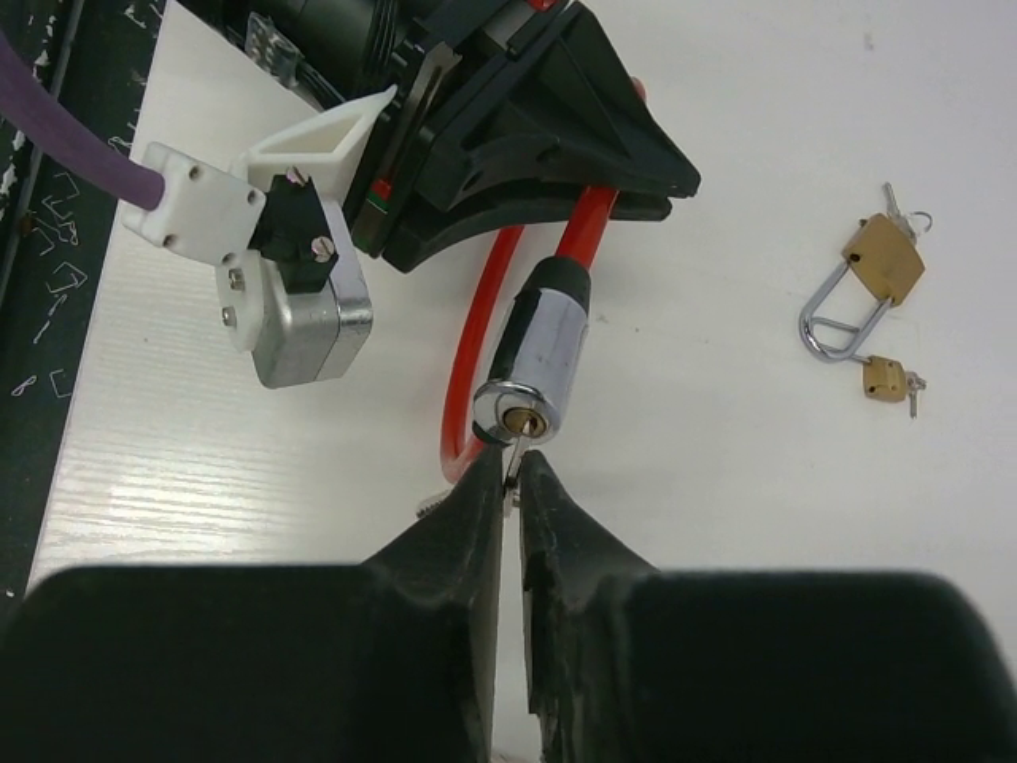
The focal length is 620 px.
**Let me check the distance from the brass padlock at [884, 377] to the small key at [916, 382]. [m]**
0.038 meters.

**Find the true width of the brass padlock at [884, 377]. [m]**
0.031 meters.

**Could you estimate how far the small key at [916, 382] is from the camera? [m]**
0.447 meters.

